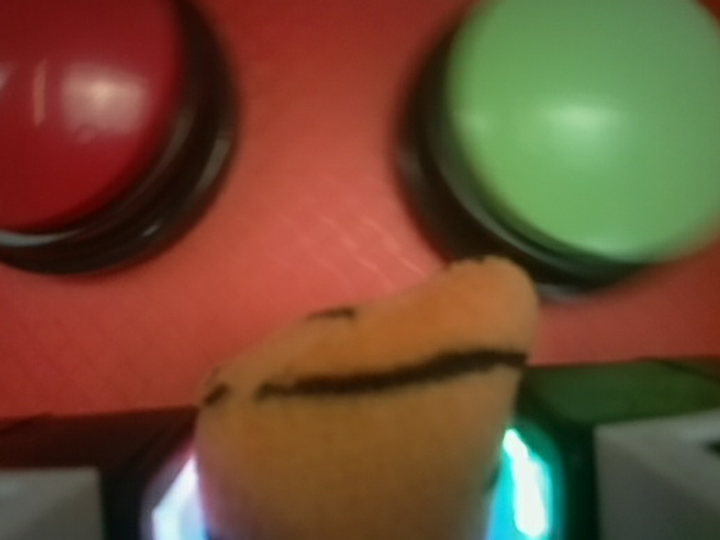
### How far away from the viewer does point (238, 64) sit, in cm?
It's about 12.5 cm away.

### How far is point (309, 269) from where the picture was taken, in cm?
Close to 12.3 cm.

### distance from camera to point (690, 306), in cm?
About 12.9 cm.

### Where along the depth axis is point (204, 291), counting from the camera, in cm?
12.0 cm.

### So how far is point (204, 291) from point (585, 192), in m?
Somewhere around 0.094 m.

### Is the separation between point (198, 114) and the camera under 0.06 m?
nope

